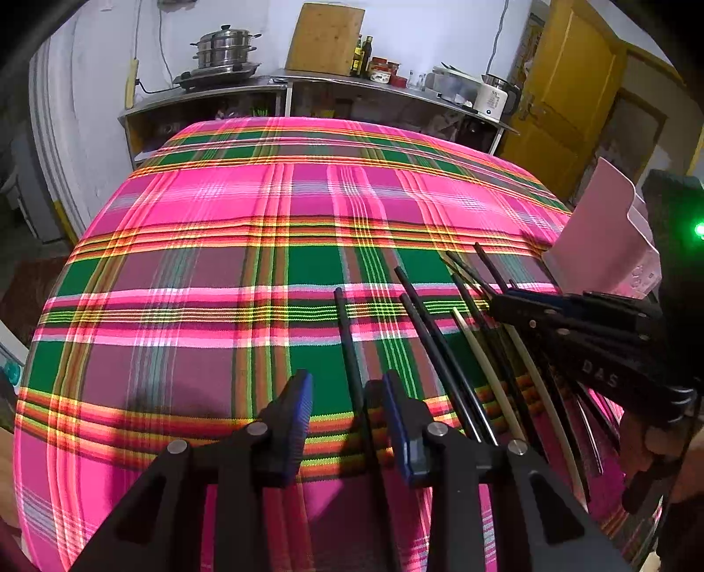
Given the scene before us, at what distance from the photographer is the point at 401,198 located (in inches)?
9.49

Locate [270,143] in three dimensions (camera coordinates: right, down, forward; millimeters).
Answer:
(-101, -211, 290)

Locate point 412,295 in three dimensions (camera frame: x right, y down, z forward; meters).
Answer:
(0.040, -0.008, 0.170)

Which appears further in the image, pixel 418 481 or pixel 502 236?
pixel 502 236

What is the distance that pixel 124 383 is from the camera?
102 mm

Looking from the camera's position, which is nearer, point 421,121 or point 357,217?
point 357,217

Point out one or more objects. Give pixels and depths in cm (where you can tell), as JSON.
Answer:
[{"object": "wooden board", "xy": [325, 37]}, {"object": "steamer pot", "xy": [224, 48]}, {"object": "metal counter", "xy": [285, 79], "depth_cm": 73.5}, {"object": "yellow door", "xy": [567, 88]}, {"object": "white kettle", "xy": [492, 99], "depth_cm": 83.3}]

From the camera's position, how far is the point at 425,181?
279mm

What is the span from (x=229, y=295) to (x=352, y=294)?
0.07 metres

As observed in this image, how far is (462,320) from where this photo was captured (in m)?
0.16

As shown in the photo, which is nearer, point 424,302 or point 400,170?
point 424,302

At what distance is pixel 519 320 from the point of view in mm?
145

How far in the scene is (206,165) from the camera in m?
0.24

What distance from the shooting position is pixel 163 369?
0.372 feet

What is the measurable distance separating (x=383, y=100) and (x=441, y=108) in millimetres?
332

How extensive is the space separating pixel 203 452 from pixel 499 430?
0.473 ft

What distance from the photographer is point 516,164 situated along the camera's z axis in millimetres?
1205

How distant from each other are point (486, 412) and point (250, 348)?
13.4 cm
